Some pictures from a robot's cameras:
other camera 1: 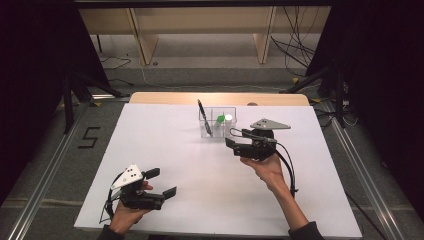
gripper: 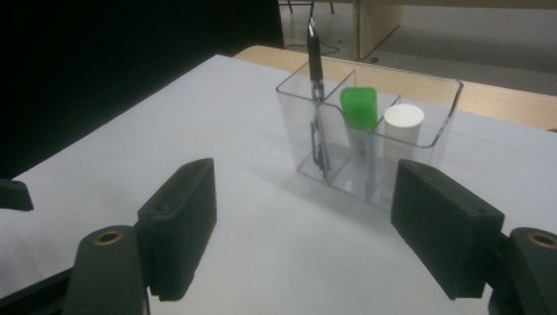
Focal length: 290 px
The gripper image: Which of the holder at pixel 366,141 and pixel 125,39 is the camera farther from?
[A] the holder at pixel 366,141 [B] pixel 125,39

[B]

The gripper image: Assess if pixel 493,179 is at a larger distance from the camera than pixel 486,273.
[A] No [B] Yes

[B]

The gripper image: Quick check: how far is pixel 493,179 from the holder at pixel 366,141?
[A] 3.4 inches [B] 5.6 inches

[B]

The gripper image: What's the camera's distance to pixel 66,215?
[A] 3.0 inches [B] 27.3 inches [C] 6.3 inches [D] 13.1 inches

[D]

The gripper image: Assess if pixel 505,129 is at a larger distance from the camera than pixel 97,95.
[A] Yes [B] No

[B]

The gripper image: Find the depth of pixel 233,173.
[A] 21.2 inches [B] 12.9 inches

[B]

